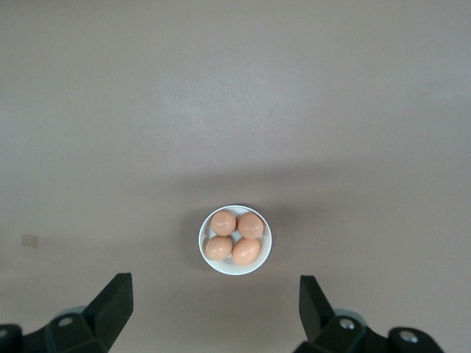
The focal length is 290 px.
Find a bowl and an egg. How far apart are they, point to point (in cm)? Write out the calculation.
Bowl: at (224, 266), depth ≈ 48.3 cm
Egg: at (246, 250), depth ≈ 46.7 cm
Offset in the image plane ≈ 4.8 cm
Depth offset = 48.3 - 46.7 = 1.6 cm
Straight-line distance = √(offset in the image plane² + depth offset²) = √(4.8² + 1.6²) = 5.1 cm
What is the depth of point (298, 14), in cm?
45.8
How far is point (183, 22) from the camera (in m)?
0.46
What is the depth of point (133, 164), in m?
0.49
